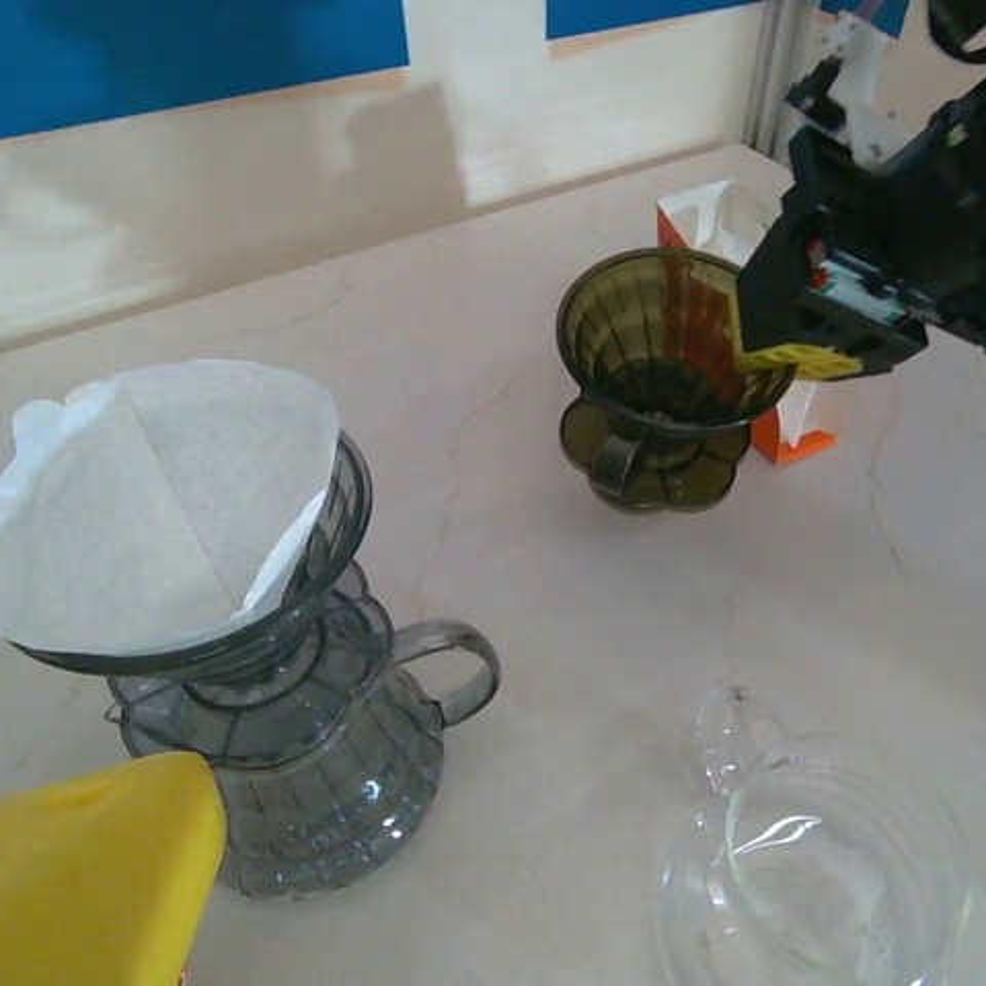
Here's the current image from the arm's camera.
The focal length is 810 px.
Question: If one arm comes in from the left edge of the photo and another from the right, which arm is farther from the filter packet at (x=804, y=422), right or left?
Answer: Left

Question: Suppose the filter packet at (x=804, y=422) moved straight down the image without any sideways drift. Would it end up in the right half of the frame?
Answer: Yes

